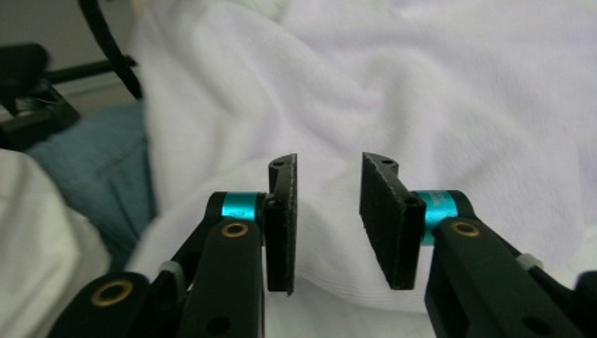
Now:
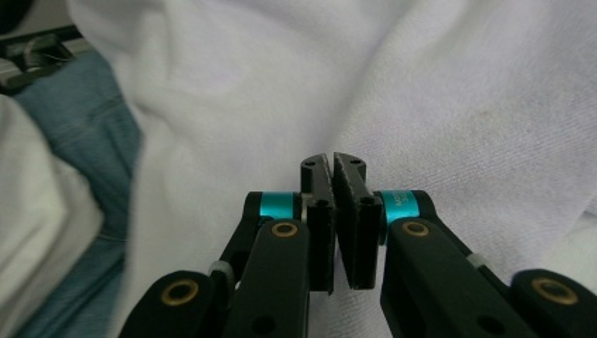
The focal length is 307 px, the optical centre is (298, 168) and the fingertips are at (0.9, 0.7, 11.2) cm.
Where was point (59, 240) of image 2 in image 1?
[74, 279]
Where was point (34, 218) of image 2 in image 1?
[51, 261]
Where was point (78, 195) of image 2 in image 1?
[89, 240]
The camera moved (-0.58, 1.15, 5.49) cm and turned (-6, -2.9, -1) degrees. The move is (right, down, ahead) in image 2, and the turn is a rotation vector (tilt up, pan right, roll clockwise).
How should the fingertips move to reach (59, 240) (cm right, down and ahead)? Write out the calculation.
In image 1: (74, 279)
Lens distortion: small
With the camera's turn undone = (74, 279) rotated by (6, 2.9, 1) degrees = (102, 237)
Shift in x = 102 - 59 = 43 px
Pixels from centre = 102 - 298 = -196 px
Depth = (focal length · move right - pixels from centre · move ahead) / shift = (307 · (-0.58) - (-196) · 5.49) / 43 = (-178.06 - (-1076.04)) / 43 = 897.98 / 43 = 20.9 cm
Right of the camera ≈ -16.4 cm
Down from the camera ≈ 5.0 cm
From the fingertips = (right, down, depth) - fingertips = (-16.4, 5.0, 20.9) - (0.9, 0.7, 11.2) = (-17.3, 4.3, 9.7) cm
Between the fingers? no
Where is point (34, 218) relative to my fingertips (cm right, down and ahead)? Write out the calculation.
In image 1: (51, 261)
Lens distortion: small
With the camera's turn undone = (51, 261) rotated by (6, 2.9, 1) degrees = (80, 220)
Shift in x = 80 - 34 = 46 px
Pixels from centre = 80 - 298 = -218 px
Depth = (focal length · move right - pixels from centre · move ahead) / shift = (307 · (-0.58) - (-218) · 5.49) / 46 = (-178.06 - (-1196.82)) / 46 = 1018.76 / 46 = 22.1 cm
Right of the camera ≈ -19.2 cm
Down from the camera ≈ 3.7 cm
From the fingertips = (right, down, depth) - fingertips = (-19.2, 3.7, 22.1) - (0.9, 0.7, 11.2) = (-20.1, 3.0, 10.9) cm
Between the fingers? no
